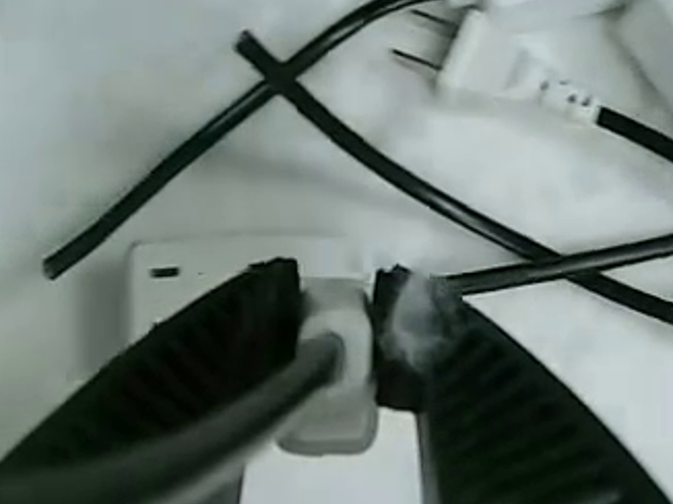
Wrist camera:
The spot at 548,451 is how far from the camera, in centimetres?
9.6
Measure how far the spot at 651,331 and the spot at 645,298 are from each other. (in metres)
0.009
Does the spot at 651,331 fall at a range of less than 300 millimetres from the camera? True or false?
True
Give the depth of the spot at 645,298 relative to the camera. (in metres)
0.217
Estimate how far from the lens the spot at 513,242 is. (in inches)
8.7
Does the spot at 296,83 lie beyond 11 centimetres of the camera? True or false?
True
